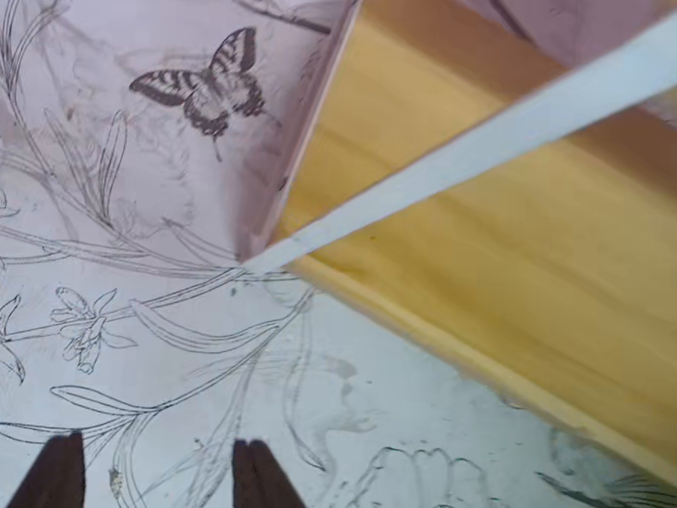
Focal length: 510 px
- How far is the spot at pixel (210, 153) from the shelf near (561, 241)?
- About 18.8 cm.
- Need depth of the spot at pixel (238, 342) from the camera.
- About 26.7 cm.
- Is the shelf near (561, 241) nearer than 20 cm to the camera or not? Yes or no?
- No.
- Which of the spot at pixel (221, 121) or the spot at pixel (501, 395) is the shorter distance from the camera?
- The spot at pixel (221, 121).
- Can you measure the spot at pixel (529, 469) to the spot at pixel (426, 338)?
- About 10.1 cm.
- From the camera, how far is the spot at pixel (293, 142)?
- About 30.4 cm.
